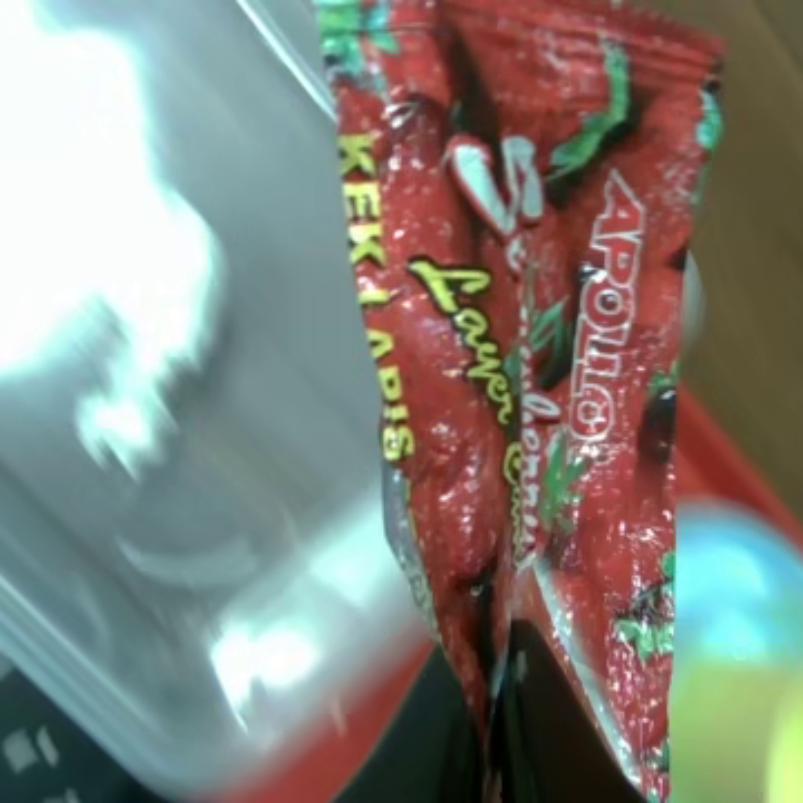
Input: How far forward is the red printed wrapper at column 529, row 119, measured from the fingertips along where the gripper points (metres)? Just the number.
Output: 0.017
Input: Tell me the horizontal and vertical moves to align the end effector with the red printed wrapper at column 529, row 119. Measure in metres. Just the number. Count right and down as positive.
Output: +0.004, -0.065
